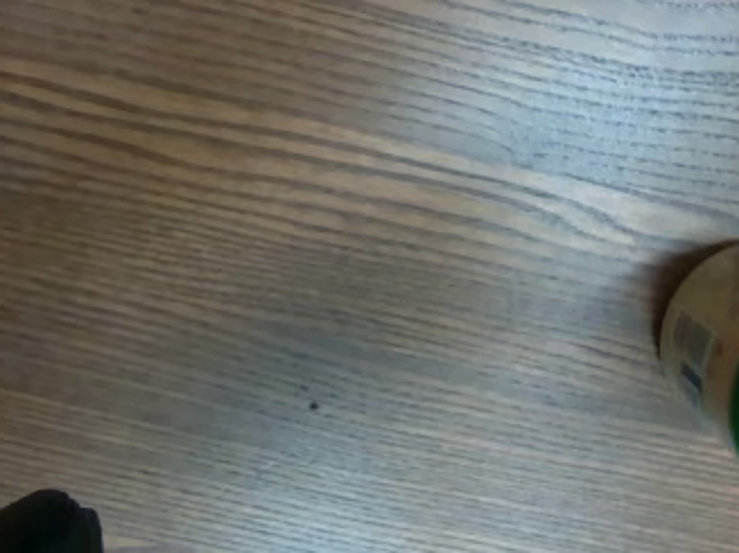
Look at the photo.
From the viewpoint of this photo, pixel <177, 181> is 0.25 m away.
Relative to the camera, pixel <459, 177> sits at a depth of 0.24 m.
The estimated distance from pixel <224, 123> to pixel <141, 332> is 0.08 m.
